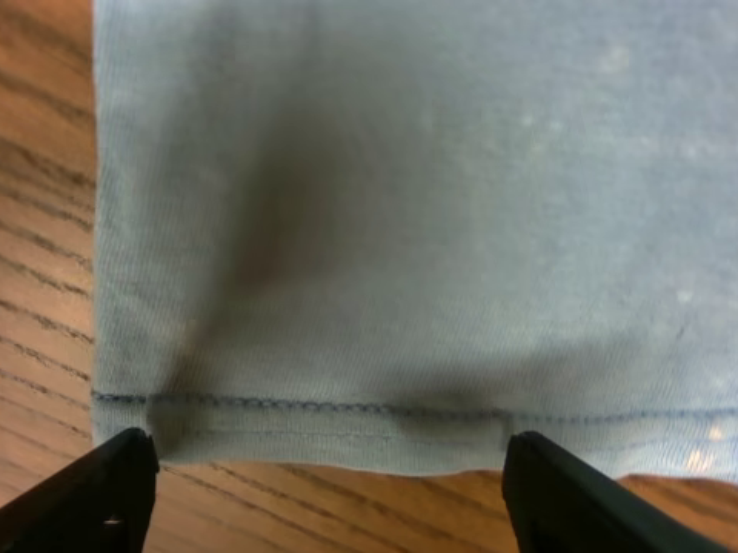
In this photo, does the surface at (x=500, y=175) lie less than 4 centimeters from the point the shot was taken from?
No.
please estimate depth for the surface at (x=732, y=221)
(Unit: cm)
Approx. 10.1 centimeters.
Estimate depth: the surface at (x=157, y=215). (Unit: cm)
Approx. 9.0 centimeters.
What is the distance between the camera and the surface at (x=320, y=220)? (Unit: cm)
Approx. 9.3 centimeters.
How far does the camera sit from the surface at (x=286, y=370)? (Unit: cm)
Approx. 10.3 centimeters.
If you measured straight from the surface at (x=157, y=215) to the surface at (x=97, y=23) with a ruler, what would you get? (Unit: cm)
Approx. 3.3 centimeters.
